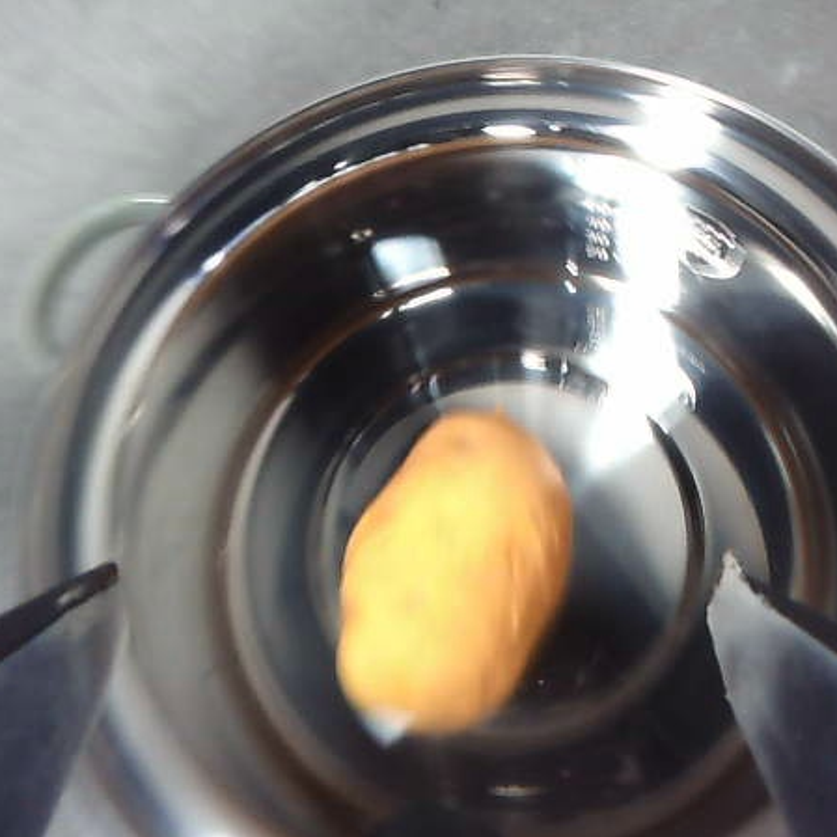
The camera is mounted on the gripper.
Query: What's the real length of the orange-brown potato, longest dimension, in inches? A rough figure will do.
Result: ~4 inches
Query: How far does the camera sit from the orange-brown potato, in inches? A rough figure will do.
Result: ~9 inches
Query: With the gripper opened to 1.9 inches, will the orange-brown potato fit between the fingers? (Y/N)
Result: N
